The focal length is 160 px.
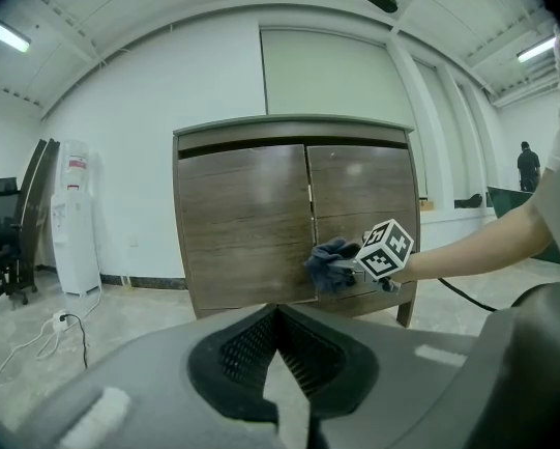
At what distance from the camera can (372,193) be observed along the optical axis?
0.419 m

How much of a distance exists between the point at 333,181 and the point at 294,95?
3.765 feet

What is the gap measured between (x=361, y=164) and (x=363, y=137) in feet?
0.291

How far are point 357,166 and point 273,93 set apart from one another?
1.142m

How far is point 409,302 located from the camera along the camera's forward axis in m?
0.449

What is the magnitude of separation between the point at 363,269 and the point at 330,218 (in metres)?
0.173

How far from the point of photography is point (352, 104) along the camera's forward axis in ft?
3.627

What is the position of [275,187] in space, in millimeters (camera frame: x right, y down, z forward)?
(-11, -98, 404)

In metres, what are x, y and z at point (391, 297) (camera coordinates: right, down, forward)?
(0.377, 0.239, 0.432)

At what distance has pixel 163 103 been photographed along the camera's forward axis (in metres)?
0.855

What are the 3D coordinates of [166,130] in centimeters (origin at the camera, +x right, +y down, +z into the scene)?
(-81.2, -69.0, 87.4)

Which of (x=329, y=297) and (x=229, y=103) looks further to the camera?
(x=229, y=103)

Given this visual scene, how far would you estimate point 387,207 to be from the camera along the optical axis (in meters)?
0.424

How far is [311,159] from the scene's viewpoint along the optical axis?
1.333 ft

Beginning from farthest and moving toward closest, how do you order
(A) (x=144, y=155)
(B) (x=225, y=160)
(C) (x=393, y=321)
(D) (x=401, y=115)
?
1. (D) (x=401, y=115)
2. (A) (x=144, y=155)
3. (C) (x=393, y=321)
4. (B) (x=225, y=160)

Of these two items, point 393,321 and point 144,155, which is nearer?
point 393,321

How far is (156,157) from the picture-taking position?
87.8 cm

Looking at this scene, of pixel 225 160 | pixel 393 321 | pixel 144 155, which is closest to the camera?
pixel 225 160

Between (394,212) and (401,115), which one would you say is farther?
(401,115)

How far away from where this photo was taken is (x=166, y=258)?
3.001ft

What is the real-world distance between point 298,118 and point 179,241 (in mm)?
479

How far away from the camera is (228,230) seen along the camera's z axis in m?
0.400

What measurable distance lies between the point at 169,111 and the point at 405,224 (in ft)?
5.081
